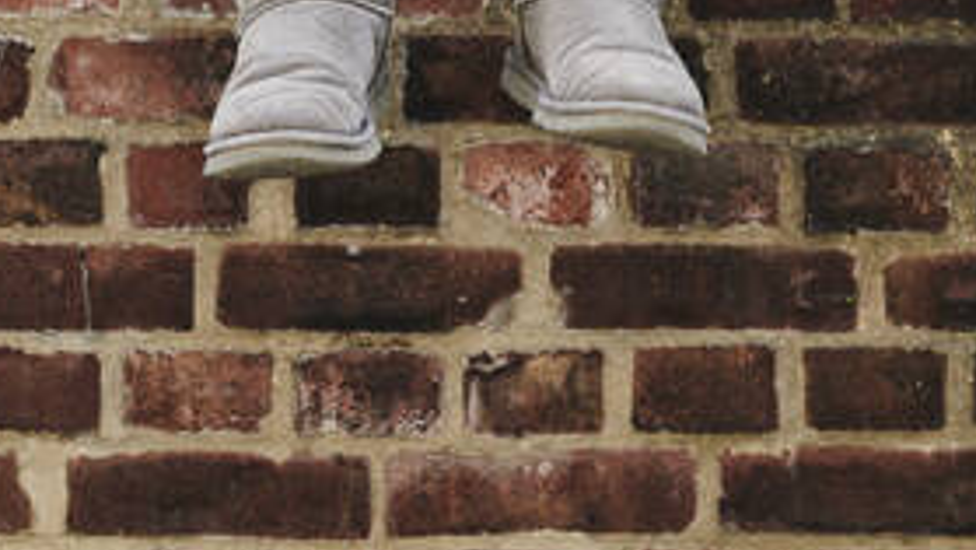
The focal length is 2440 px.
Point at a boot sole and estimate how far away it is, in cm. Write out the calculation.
Pixel: (603, 117)
Opposite edges: (501, 85), (704, 145)
Apparent size = √((704 - 501)² + (145 - 85)²) = 212 px
Physical size ≈ 12.6 cm
Distance = focal length × physical size / apparent size = 2440 × 12.6 / 212 = 145.0 cm
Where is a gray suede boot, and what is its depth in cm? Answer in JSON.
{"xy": [302, 1], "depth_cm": 150.8}
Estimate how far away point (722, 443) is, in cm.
170.4
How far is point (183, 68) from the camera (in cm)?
170.5
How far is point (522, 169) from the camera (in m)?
1.70
